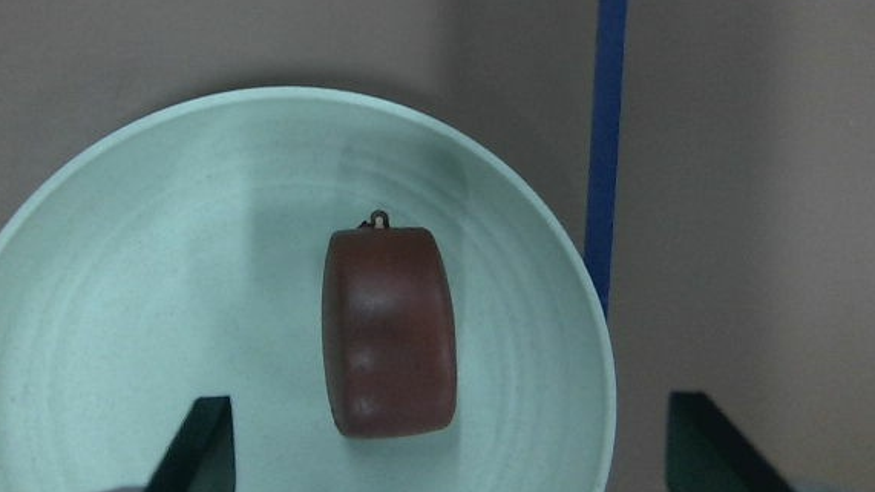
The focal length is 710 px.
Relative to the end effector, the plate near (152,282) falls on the left.
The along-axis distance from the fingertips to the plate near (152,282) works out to 67 mm.
